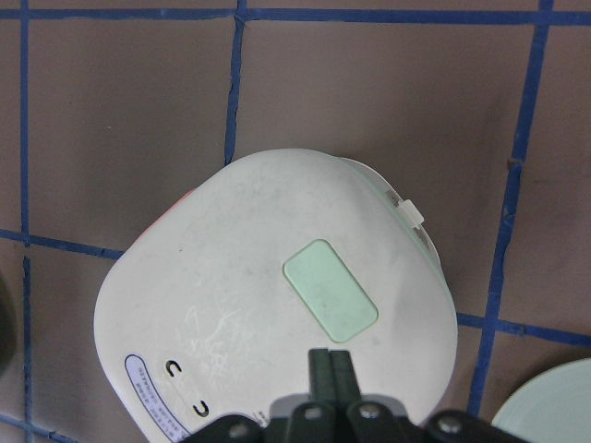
<question>I want the one farther from the camera, the point at (385, 130) or the point at (384, 214).</question>
<answer>the point at (385, 130)</answer>
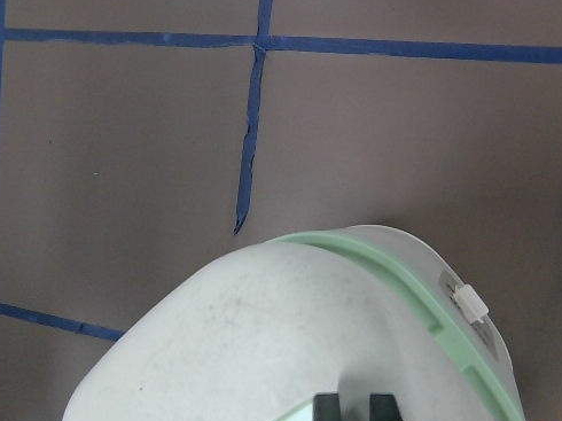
<question>I want the one farther from the camera, the point at (116, 338) or the point at (271, 286).</question>
<answer>the point at (116, 338)</answer>
